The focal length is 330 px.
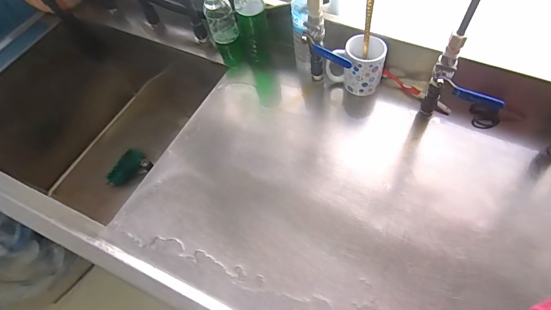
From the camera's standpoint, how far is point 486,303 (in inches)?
18.63

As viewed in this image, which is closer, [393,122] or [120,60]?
[393,122]

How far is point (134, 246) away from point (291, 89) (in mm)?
558

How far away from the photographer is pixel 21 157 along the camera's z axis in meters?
1.040

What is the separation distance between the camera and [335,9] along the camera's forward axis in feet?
2.540

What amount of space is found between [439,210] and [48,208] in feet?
2.336

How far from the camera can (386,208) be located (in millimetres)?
568

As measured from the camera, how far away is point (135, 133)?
3.872 feet

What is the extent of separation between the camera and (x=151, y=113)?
3.950ft

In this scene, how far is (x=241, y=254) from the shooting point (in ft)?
1.886

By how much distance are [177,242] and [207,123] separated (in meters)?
0.249

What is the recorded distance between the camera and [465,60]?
2.315 feet

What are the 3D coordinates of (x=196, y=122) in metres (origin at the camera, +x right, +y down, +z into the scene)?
(-0.162, -0.068, 0.717)

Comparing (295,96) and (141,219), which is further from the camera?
(295,96)

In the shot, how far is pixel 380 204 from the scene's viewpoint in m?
0.574

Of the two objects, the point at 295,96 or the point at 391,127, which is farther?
the point at 295,96

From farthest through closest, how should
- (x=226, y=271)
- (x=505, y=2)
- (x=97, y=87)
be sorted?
(x=97, y=87), (x=505, y=2), (x=226, y=271)

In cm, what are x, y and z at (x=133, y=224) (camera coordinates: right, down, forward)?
(-25.3, 12.6, 62.6)

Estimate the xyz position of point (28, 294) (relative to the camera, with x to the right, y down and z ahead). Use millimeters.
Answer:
(-818, 470, 1199)

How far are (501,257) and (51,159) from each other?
121.9 centimetres

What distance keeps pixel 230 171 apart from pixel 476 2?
1.631 ft

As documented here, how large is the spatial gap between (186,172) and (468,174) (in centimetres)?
54.0

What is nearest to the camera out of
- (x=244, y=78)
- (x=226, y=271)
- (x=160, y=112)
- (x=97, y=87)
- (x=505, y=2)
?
(x=226, y=271)
